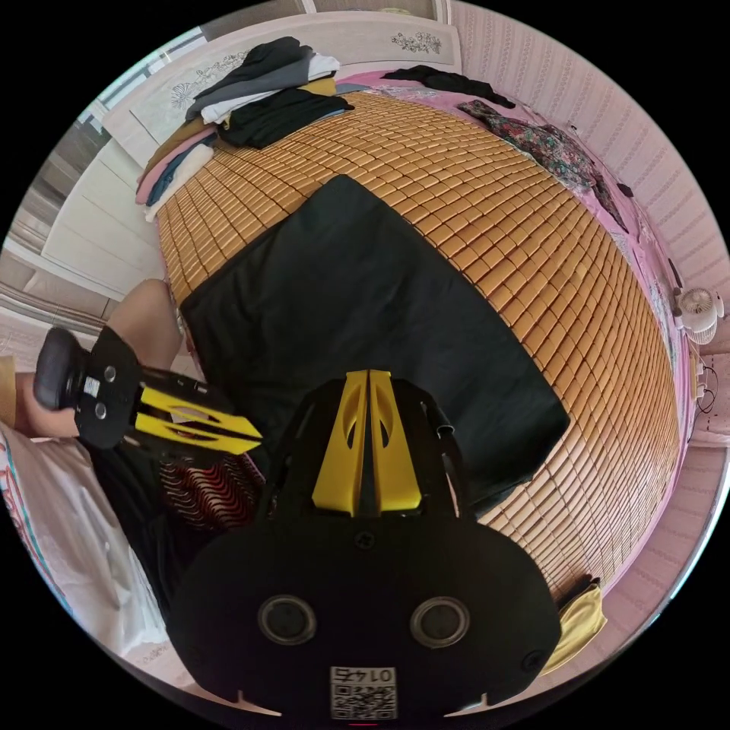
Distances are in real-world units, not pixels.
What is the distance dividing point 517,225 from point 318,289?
38.2 cm

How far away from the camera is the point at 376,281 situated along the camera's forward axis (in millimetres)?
269

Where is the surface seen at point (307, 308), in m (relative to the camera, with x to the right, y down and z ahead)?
(-0.076, -0.087, 0.272)

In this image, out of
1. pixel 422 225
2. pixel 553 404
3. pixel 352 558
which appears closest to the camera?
pixel 352 558

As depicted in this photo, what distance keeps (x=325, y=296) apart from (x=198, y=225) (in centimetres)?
40.4

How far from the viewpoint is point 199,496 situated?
1.089 ft

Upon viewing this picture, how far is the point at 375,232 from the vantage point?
0.274 metres

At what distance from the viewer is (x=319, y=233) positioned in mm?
279

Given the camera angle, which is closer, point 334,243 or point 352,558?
point 352,558

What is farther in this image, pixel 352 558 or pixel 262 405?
pixel 262 405

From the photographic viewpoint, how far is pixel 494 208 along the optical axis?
284mm

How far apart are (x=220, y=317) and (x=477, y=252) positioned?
417 mm

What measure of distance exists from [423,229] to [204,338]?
1.282ft

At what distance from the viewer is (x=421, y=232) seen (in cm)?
28.5

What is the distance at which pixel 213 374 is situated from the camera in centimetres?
27.7

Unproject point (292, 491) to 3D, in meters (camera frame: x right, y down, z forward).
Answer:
(-0.023, 0.038, 0.059)

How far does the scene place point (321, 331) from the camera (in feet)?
0.882

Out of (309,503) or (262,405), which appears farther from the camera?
(262,405)

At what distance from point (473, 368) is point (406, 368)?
3.45 inches

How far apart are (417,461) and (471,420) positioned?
213mm

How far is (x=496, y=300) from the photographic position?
266 mm

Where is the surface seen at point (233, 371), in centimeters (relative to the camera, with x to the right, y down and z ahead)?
(-18.7, -0.2, 27.3)

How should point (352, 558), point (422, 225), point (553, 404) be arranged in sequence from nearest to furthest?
point (352, 558) < point (553, 404) < point (422, 225)
